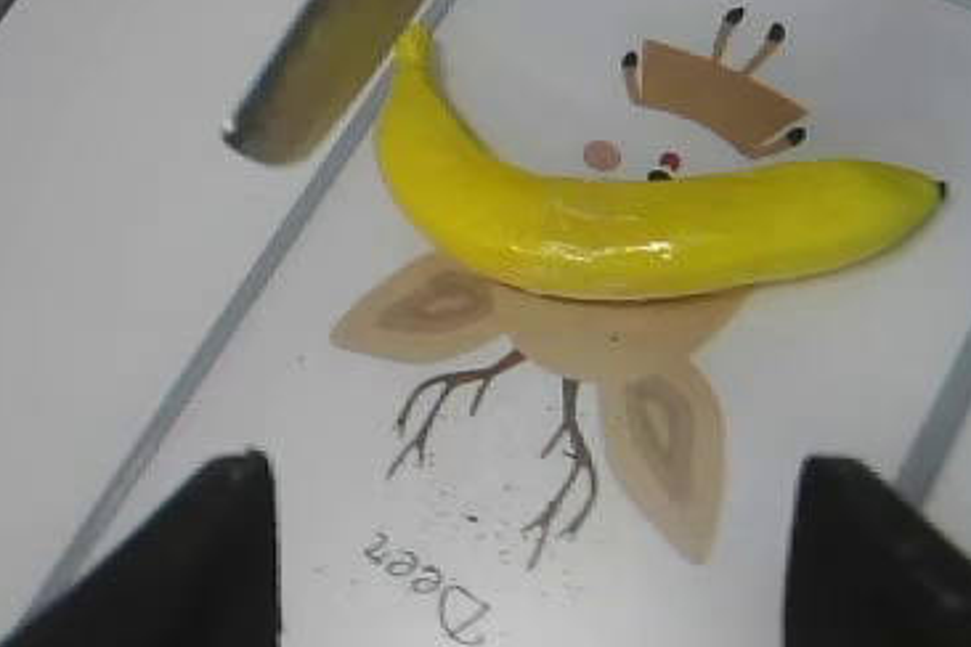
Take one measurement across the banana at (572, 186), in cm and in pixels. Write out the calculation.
Physical size ~ 15.5 cm
Edges: (378, 129), (844, 267)
Apparent size = sqrt((844 - 378)**2 + (267 - 129)**2) = 486 px
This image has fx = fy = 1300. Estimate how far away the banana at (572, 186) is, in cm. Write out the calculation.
Distance = focal length * physical size / apparent size = 1300 * 15.5 / 486 = 41.5 cm
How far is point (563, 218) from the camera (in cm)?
39.8
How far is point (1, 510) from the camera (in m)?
0.447
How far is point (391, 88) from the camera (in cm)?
47.0
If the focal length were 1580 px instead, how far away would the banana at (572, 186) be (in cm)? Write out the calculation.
Distance = focal length * physical size / apparent size = 1580 * 15.5 / 486 = 50.4 cm
